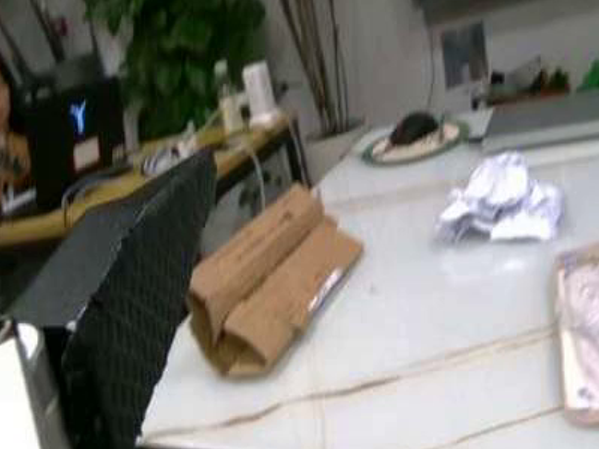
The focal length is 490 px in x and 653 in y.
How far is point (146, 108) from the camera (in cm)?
270.5
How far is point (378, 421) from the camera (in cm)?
36.6
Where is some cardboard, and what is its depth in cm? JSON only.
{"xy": [258, 297], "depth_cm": 48.8}
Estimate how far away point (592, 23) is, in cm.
242.4
